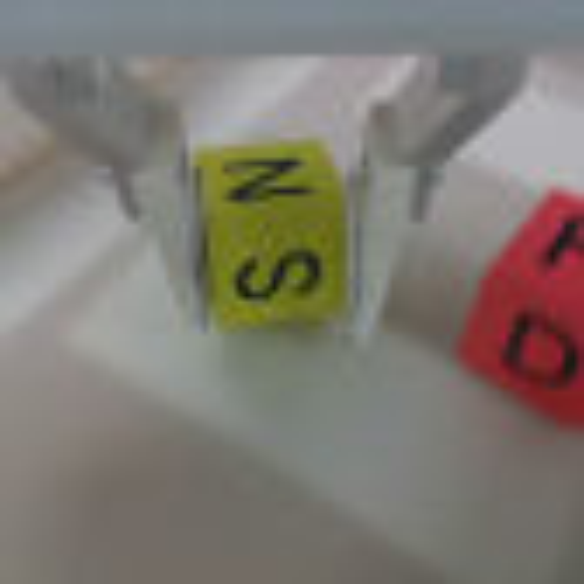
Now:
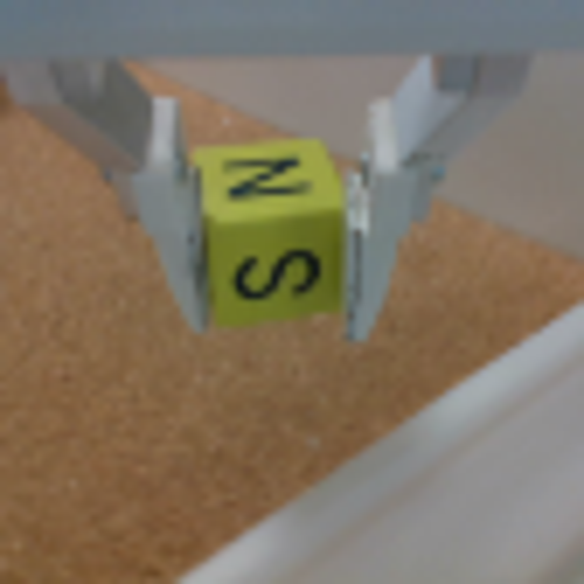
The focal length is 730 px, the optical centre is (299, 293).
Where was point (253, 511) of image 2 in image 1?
out of view
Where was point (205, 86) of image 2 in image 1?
out of view
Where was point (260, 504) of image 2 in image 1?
out of view
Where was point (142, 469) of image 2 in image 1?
out of view
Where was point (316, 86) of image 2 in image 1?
out of view
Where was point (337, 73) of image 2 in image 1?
out of view
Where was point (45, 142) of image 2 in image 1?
out of view
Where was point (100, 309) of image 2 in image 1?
out of view
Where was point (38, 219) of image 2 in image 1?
out of view
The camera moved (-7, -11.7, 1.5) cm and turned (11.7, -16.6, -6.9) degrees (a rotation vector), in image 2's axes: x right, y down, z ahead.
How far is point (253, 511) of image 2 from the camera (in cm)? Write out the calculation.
Same point in image 1: out of view, so can't triangulate
Estimated depth ≈ 30.3 cm
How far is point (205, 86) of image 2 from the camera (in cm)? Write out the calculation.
Same point in image 1: out of view, so can't triangulate
Estimated depth ≈ 56.2 cm
